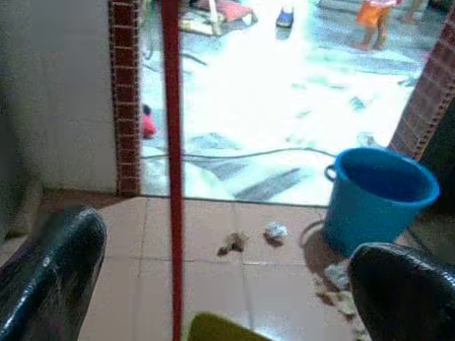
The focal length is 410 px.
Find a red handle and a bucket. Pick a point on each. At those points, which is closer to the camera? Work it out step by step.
Red handle: at (170, 1), depth ≈ 40.8 cm
Bucket: at (384, 206), depth ≈ 105.8 cm
Compare the depths: 40.8 < 105.8
Answer: red handle
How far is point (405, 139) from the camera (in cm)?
135.4
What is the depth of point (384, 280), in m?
0.088
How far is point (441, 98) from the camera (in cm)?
119.2
